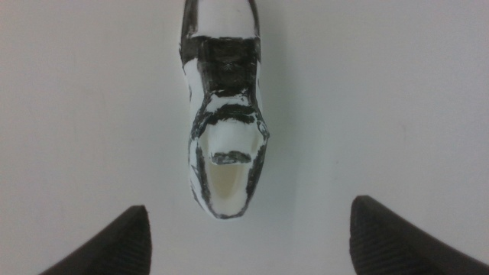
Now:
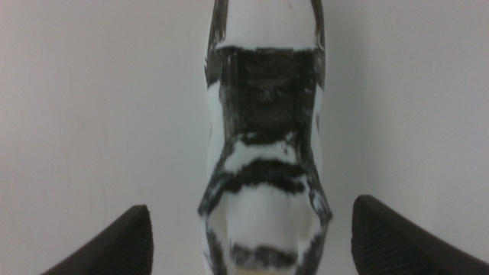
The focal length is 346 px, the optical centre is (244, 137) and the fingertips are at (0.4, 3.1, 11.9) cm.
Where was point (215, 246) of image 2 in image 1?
[201, 159]
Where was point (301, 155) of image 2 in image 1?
[251, 101]
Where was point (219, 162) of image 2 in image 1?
[202, 107]
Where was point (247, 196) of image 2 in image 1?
[221, 125]
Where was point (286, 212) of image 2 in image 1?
[244, 134]
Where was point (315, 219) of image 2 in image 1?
[260, 137]
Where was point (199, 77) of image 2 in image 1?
[174, 56]
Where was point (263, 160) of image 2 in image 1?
[229, 104]
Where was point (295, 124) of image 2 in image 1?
[246, 83]
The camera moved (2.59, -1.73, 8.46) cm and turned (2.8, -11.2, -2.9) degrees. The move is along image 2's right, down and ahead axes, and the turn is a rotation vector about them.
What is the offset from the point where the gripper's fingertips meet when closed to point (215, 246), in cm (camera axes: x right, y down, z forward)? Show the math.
Same point in image 1: (201, 159)
Lens distortion: small
Corrected for the turn = (201, 159) rotated by (-2.8, 11.2, 2.9) degrees = (267, 175)
Parallax in y = 175 - 246 = -71 px
Pixels from centre = 175 - 137 = 38 px
Depth = (focal length · move down - pixels from centre · move ahead) / parallax = (346 · (-1.73) - 38 · 8.46) / (-71) = (-598.58 - 321.48) / (-71) = -920.06 / (-71) = 13.0 cm
Right of the camera = (x - centre x) · depth / focal length = (215 - 244) · 13.0 / 346 = -1.1 cm
Down from the camera = (y - centre y) · depth / focal length = (246 - 137) · 13.0 / 346 = 4.1 cm
Offset = (right, down, depth) - fingertips = (-1.1, 4.1, 13.0) - (0.4, 3.1, 11.9) = (-1.5, 1.0, 1.1) cm
Would closing now pinch that exact spot? maybe
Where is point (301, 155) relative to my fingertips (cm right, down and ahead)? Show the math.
Same point in image 1: (251, 101)
Lens distortion: small
Corrected for the turn = (251, 101) rotated by (-2.8, 11.2, 2.9) degrees = (321, 120)
Parallax in y = 120 - 155 = -35 px
Pixels from centre = 120 - 137 = -17 px
Depth = (focal length · move down - pixels from centre · move ahead) / parallax = (346 · (-1.73) - (-17) · 8.46) / (-35) = (-598.58 - (-143.82)) / (-35) = -454.76 / (-35) = 13.0 cm
Right of the camera = (x - centre x) · depth / focal length = (301 - 244) · 13.0 / 346 = 2.1 cm
Down from the camera = (y - centre y) · depth / focal length = (155 - 137) · 13.0 / 346 = 0.7 cm
Offset = (right, down, depth) - fingertips = (2.1, 0.7, 13.0) - (0.4, 3.1, 11.9) = (1.7, -2.4, 1.1) cm
Would closing now pinch that exact spot? no
